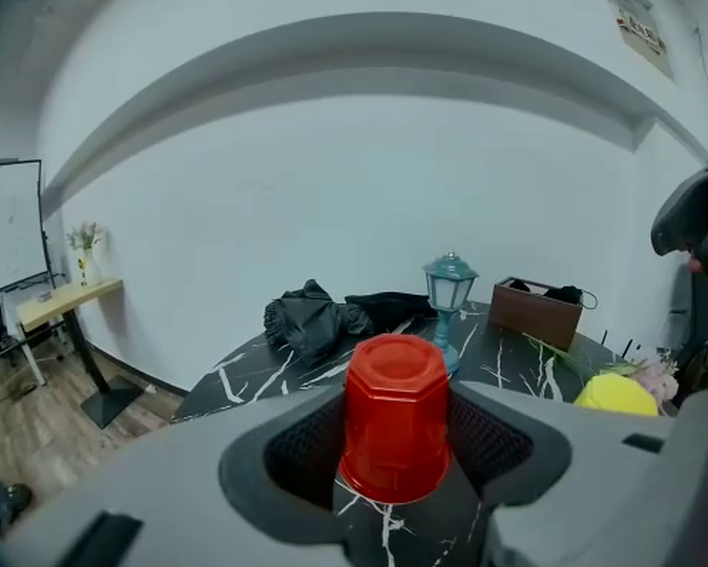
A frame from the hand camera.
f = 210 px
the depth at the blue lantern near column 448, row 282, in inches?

10.5 inches

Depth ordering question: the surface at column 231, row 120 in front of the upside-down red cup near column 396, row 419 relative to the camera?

no

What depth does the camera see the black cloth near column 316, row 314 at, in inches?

15.4 inches

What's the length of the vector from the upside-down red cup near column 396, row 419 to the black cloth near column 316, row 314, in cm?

32.3 centimetres

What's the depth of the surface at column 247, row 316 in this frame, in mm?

800 millimetres

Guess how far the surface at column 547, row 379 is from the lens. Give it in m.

0.246 metres

